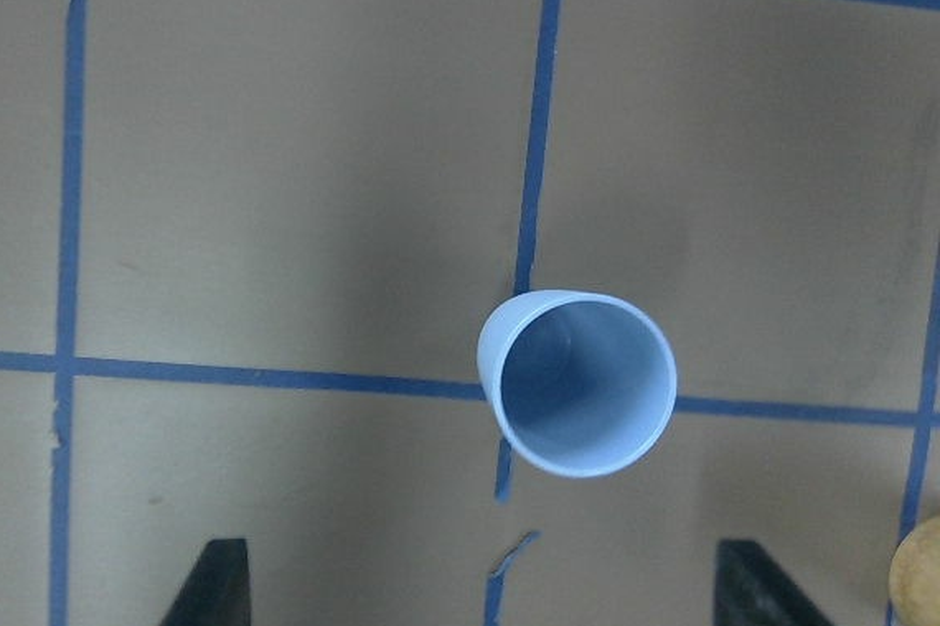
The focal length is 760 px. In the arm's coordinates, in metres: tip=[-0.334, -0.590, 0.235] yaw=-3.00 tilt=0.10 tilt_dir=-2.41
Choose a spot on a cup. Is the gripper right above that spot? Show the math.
Cup: pixel (574, 364)
Where the gripper would land: (402, 364)
Offset right in the picture: about 0.094 m
Offset up in the picture: about -0.002 m
Picture right, in the arm's axes = (cos(yaw), sin(yaw)) = (cos(-3.00), sin(-3.00)) = (-0.990, -0.141)
Picture up, in the arm's axes = (-sin(yaw), cos(yaw)) = (0.141, -0.990)
Move = offset right * picture right + offset up * picture up = 0.094 * (-0.990, -0.141) + (-0.002) * (0.141, -0.990) = (-0.093, -0.011) m
Target = tip + move = (-0.334, -0.590) + (-0.093, -0.011) = (-0.427, -0.601) m
Length of the move = sqrt((-0.093)^2 + (-0.011)^2) = 0.094 m
Lined up (within 0.02 m)? 0.094 >= 0.02, so no
